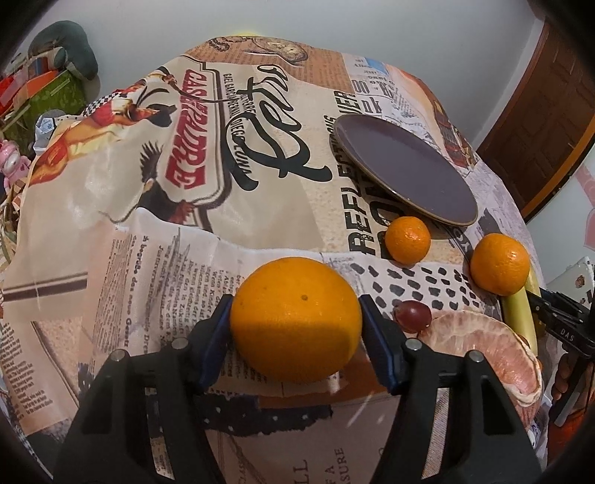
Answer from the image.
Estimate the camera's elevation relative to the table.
12.5 cm.
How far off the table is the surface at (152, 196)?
1.7 cm.
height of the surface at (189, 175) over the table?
0.0 cm.
